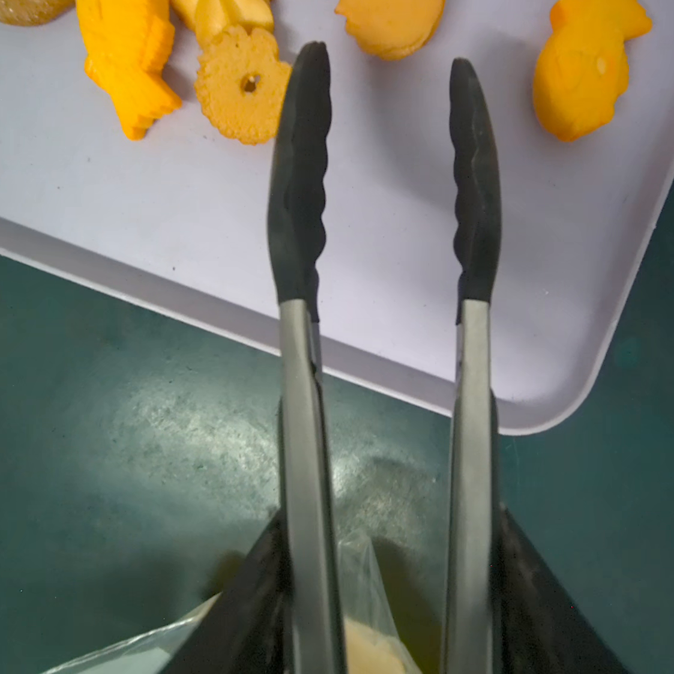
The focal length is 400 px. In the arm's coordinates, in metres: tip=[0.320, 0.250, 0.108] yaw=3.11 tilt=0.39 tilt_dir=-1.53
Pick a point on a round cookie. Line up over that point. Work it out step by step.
Round cookie: at (391, 3)
Where the gripper would land: (394, 406)
Error right in the image ≈ -0.004 m
Error up in the image ≈ 0.157 m
Image right, in the arm's axes = (cos(yaw), sin(yaw)) = (cos(3.11), sin(3.11)) = (-1.000, 0.032)
Image up, in the arm's axes = (-sin(yaw), cos(yaw)) = (-0.032, -1.000)
Move = error right · image right + error up · image up = -0.004 · (-1.000, 0.032) + 0.157 · (-0.032, -1.000) = (-0.001, -0.157) m
Target = tip + move = (0.320, 0.250) + (-0.001, -0.157) = (0.319, 0.093) m
Length of the move = √((-0.001)² + (-0.157)²) = 0.157 m
Lined up before the move (within 0.02 m)? 0.157 ≥ 0.02, so no
